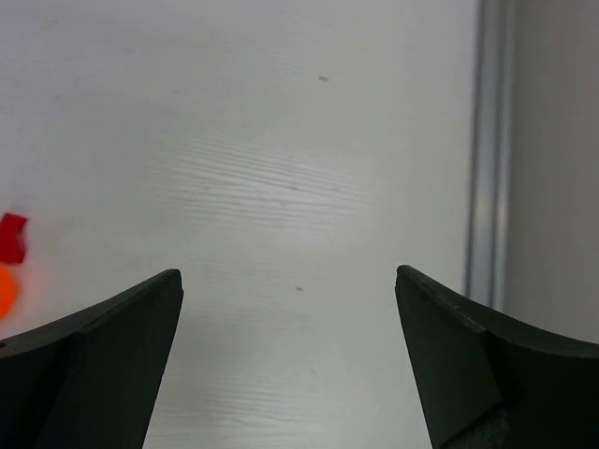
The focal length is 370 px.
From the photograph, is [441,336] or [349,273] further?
[349,273]

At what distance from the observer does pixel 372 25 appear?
35.0 centimetres

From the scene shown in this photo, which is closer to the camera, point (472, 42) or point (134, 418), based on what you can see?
point (134, 418)

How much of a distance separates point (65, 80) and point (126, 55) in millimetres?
49

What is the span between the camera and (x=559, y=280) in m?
0.35

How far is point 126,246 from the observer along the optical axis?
0.28m

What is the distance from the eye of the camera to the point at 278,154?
12.48 inches

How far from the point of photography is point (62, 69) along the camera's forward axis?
27.7cm

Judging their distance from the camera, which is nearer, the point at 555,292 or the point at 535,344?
the point at 535,344

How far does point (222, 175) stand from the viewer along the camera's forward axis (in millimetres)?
303

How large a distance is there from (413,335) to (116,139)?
262mm

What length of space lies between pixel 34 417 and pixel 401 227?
31.2 centimetres

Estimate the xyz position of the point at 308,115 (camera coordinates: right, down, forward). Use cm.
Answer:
(0.6, -9.9, 32.7)

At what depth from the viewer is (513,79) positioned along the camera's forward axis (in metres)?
0.41

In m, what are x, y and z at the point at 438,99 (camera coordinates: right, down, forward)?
(0.136, -0.127, 0.364)

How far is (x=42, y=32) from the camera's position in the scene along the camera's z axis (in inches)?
10.83

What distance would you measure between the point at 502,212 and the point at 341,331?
218 mm

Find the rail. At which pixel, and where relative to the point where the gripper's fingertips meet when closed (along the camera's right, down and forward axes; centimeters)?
(491, 139), offset (20.6, -11.1, 23.7)
